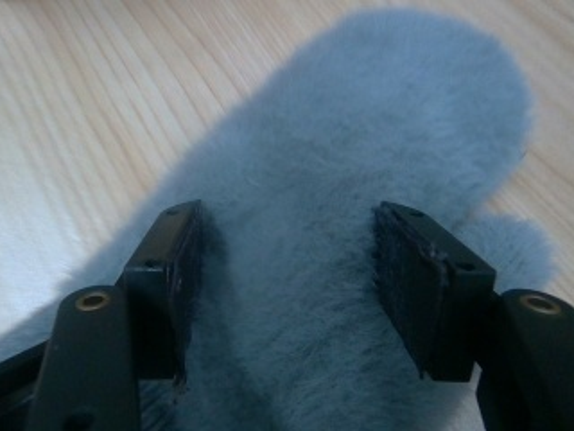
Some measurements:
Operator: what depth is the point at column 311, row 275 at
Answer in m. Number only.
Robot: 0.100
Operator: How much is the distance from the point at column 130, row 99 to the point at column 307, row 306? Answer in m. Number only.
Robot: 0.102
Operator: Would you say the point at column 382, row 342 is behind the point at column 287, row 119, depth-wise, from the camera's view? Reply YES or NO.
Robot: NO
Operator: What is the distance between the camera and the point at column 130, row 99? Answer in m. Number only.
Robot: 0.141
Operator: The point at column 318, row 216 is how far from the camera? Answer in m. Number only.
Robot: 0.107
